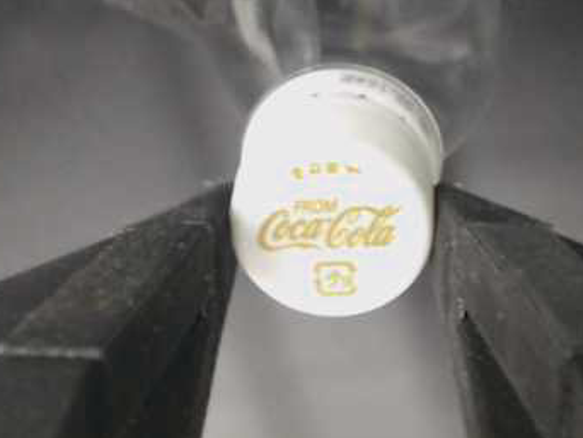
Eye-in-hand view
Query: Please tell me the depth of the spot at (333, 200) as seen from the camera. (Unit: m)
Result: 0.165 m
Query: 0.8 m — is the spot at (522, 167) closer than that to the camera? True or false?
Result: true
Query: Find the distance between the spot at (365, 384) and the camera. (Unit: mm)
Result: 403 mm
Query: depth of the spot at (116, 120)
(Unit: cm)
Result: 36.7 cm
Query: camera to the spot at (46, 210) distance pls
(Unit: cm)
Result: 38.5 cm
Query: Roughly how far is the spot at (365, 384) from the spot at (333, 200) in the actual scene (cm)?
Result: 24.7 cm
